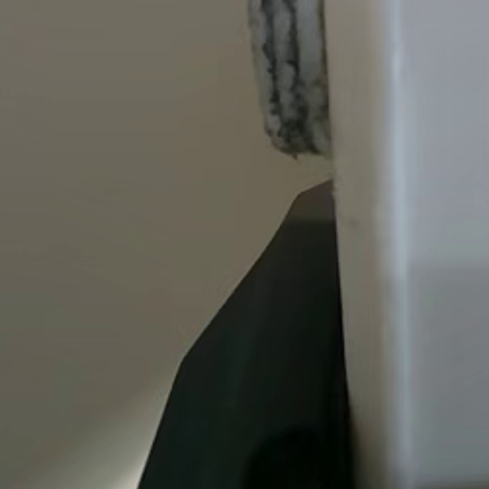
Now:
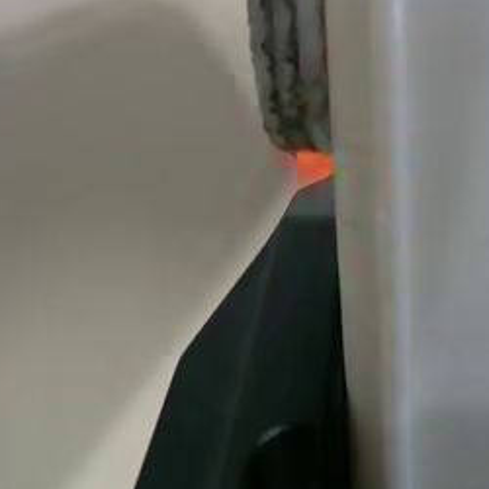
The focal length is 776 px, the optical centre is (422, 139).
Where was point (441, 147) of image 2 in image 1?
moved
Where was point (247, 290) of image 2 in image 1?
on the gripper
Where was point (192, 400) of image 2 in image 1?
on the gripper
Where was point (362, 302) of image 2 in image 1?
on the gripper
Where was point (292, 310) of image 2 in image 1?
on the gripper
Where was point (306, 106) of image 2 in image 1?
on the gripper
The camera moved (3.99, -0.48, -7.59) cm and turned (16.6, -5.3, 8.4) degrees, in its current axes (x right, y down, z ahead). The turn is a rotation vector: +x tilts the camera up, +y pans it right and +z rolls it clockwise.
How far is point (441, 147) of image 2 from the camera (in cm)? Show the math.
In image 1: it moved, so can't triangulate
Depth by eye: about 5.7 cm
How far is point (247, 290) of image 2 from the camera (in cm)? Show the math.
In image 1: it moves with the camera, so can't triangulate
Depth by eye: about 6.9 cm
